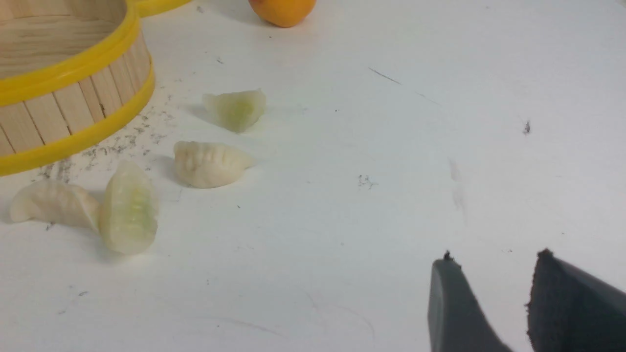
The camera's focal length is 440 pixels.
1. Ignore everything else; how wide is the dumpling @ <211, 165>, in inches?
1.3 in
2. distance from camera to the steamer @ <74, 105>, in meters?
0.322 m
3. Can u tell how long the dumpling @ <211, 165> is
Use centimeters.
5.2 cm
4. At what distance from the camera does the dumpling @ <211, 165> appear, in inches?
12.0 in
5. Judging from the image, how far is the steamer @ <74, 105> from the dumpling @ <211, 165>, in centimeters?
11.3 cm
